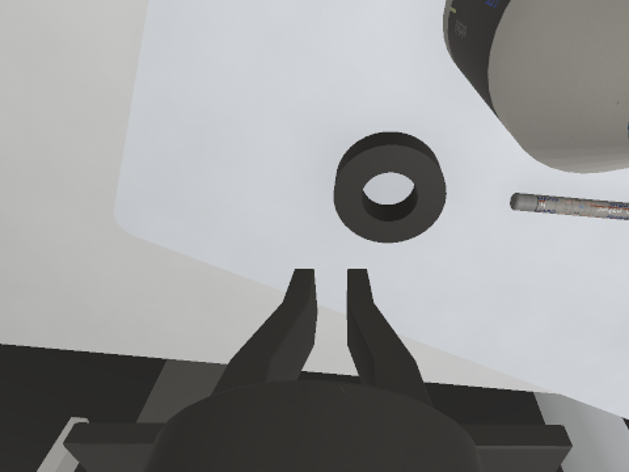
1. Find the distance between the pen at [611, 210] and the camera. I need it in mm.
215 mm.
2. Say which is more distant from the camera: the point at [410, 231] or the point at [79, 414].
The point at [79, 414].
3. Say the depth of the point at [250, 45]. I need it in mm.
198 mm.
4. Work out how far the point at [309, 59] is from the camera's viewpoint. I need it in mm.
198 mm.
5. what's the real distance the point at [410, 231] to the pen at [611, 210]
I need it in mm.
120 mm.
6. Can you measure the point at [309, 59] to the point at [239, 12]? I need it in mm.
38 mm.
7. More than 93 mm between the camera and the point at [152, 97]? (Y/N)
Y.
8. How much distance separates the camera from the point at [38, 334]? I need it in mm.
358 mm.
